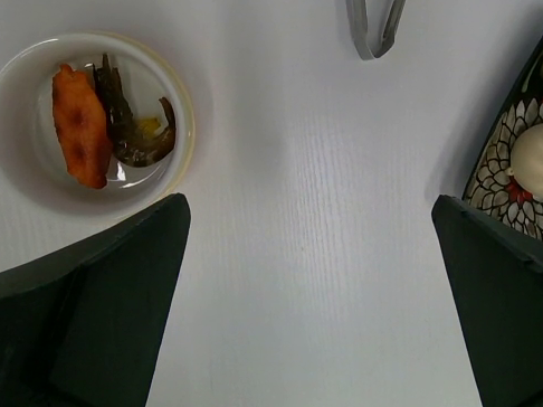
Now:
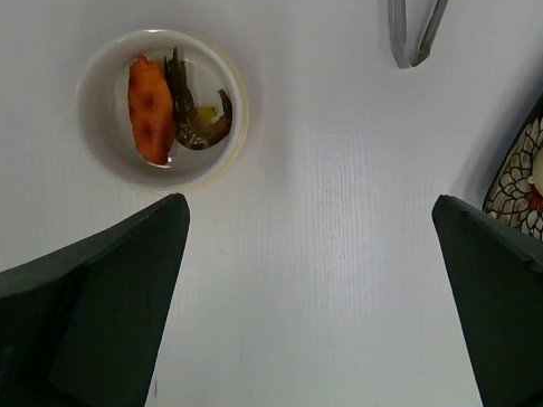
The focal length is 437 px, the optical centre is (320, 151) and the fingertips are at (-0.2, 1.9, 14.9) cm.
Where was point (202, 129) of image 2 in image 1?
[145, 143]
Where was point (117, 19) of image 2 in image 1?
[36, 23]
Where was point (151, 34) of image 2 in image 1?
[73, 39]
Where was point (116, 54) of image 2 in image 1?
[34, 64]
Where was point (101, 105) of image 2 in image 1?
[19, 125]
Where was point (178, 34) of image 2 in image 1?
[105, 39]
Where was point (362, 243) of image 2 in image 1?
[335, 252]
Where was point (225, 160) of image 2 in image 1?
[173, 175]
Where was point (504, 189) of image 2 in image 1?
[482, 183]
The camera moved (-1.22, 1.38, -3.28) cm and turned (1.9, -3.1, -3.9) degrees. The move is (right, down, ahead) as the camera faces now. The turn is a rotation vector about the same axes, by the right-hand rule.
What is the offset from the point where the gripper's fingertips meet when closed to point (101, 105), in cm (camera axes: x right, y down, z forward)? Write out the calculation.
Same point in image 1: (19, 125)
Lens distortion: small
Corrected for the turn = (19, 125) rotated by (-1.9, 3.1, 3.9) degrees = (55, 121)
Disparity in x = 55 - 101 = -46 px
Pixels from centre = 55 - 320 = -265 px
Depth = (focal length * move right - pixels from centre * move ahead) / disparity = (437 * (-1.22) - (-265) * (-3.28)) / (-46) = (-533.14 - 869.2) / (-46) = -1402.34 / (-46) = 30.5 cm
Right of the camera ≈ -15.5 cm
Down from the camera ≈ -3.2 cm
Offset = (right, down, depth) - fingertips = (-15.5, -3.2, 30.5) - (-0.2, 1.9, 14.9) = (-15.3, -5.1, 15.6) cm
Is that point where the fingertips would close? no
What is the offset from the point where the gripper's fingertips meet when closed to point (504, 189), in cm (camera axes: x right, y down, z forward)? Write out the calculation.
Same point in image 1: (482, 183)
Lens distortion: small
Corrected for the turn = (482, 183) rotated by (-1.9, 3.1, 3.9) degrees = (507, 211)
Disparity in y = 211 - 189 = 22 px
Pixels from centre = 211 - 151 = 60 px
Depth = (focal length * move down - pixels from centre * move ahead) / disparity = (437 * 1.38 - 60 * (-3.28)) / 22 = (603.06 - (-196.8)) / 22 = 799.86 / 22 = 36.4 cm
Right of the camera ≈ 15.5 cm
Down from the camera ≈ 3.2 cm
Offset = (right, down, depth) - fingertips = (15.5, 3.2, 36.4) - (-0.2, 1.9, 14.9) = (15.7, 1.3, 21.5) cm
Is that point where the fingertips would close? no
